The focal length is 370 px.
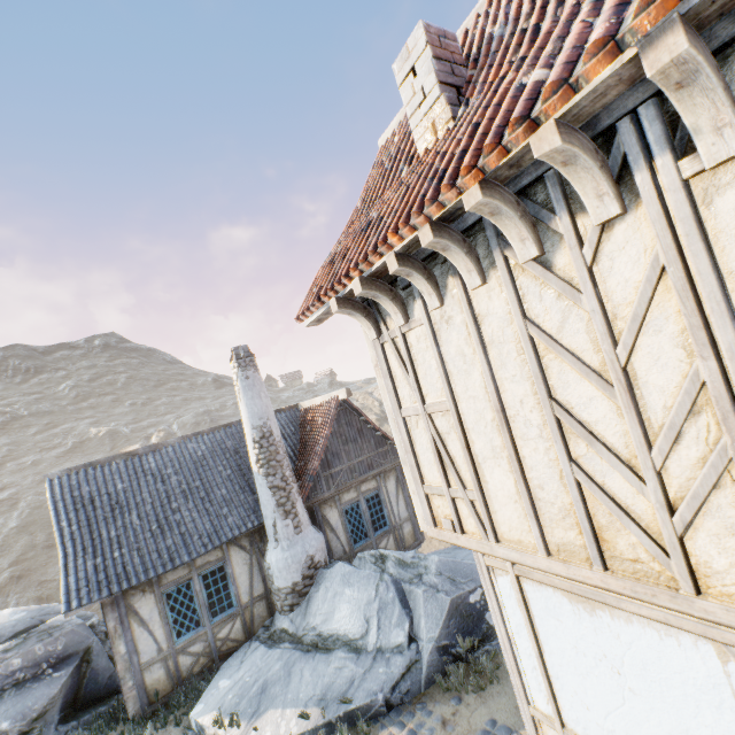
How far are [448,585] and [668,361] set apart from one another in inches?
308

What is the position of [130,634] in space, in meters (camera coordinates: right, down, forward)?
(-5.60, 6.30, 8.67)

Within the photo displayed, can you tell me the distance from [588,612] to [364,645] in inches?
243

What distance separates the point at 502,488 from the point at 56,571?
134ft

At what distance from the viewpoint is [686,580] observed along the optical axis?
220 centimetres

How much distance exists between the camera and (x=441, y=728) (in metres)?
6.24

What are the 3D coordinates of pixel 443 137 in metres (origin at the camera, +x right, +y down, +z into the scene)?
(0.75, -2.27, 3.62)

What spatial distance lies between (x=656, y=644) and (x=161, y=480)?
11444 millimetres

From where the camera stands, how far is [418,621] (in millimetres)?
7797

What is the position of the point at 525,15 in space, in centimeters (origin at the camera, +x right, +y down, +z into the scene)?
(140, -312, 326)

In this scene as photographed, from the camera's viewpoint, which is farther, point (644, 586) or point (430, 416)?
point (430, 416)

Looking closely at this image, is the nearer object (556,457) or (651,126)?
(651,126)

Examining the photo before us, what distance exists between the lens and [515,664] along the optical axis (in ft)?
14.5

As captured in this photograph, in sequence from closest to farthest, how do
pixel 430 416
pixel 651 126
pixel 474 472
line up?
pixel 651 126, pixel 474 472, pixel 430 416

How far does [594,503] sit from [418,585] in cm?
701

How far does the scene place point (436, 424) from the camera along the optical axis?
3.84m

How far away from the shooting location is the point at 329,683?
7418mm

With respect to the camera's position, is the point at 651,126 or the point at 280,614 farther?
the point at 280,614

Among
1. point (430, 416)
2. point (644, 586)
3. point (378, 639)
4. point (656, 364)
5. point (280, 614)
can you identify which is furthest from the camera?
point (280, 614)

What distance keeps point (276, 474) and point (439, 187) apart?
30.4 ft

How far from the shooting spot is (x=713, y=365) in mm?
1892

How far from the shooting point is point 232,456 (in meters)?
12.0

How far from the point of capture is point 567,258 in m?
2.41
